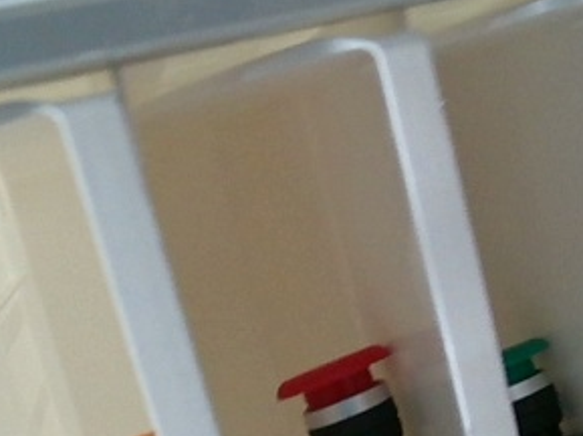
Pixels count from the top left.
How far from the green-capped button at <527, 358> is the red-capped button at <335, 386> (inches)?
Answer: 3.1 in.
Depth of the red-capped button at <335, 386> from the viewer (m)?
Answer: 0.243 m.
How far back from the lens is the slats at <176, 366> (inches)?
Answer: 5.9 in.
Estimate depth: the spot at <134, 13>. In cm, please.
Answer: 14.9 cm.
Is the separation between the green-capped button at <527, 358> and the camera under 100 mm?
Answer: No.
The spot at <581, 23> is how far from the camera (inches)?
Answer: 8.0 in.
